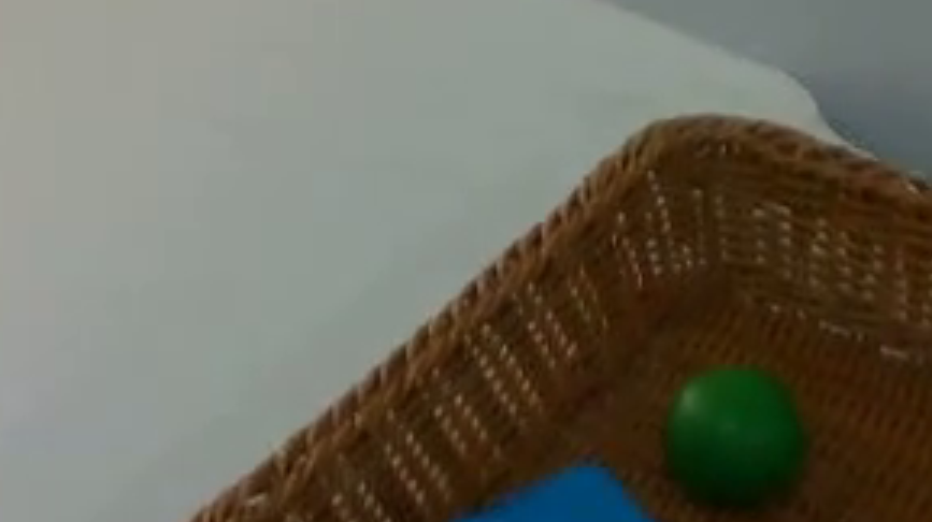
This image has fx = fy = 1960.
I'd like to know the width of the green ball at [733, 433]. 1.7 inches
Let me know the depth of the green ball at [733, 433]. 23.7 inches
